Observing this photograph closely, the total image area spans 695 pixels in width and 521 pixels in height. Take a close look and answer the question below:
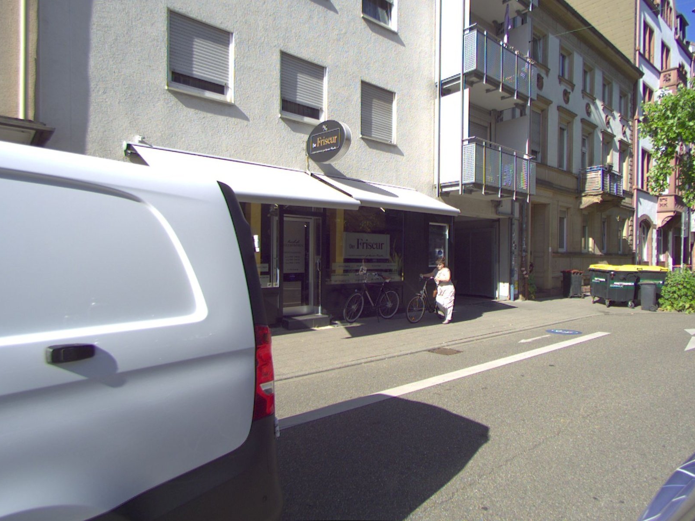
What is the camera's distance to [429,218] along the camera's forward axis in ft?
39.0

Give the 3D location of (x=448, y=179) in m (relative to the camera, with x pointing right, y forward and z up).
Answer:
(2.78, 11.73, 2.12)

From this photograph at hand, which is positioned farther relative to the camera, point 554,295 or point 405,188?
point 554,295

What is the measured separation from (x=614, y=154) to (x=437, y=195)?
14.0 meters

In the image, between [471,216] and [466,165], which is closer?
[466,165]

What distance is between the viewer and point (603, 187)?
17.5 m

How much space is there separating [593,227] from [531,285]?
6.76 metres

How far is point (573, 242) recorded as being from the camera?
17.9m

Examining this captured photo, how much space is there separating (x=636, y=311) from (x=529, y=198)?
4.83 metres

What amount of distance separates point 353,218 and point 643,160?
1975cm

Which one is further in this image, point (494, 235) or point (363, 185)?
point (494, 235)

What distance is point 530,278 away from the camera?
593 inches

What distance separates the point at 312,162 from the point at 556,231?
11.7 metres

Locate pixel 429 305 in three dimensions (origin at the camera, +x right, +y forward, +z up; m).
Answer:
(2.00, 10.42, -1.05)

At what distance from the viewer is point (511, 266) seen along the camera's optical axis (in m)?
14.8

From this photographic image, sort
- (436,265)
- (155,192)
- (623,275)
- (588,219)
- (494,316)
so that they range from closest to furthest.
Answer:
(155,192) → (436,265) → (494,316) → (623,275) → (588,219)

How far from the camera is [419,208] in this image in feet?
30.6

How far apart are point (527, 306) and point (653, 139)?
939cm

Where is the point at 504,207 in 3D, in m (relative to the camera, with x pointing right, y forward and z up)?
(5.26, 14.44, 1.71)

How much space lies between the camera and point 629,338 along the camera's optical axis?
8450 millimetres

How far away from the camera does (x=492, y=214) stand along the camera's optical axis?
1461cm

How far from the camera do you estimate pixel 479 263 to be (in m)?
15.7

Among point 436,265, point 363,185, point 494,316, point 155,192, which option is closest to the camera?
point 155,192
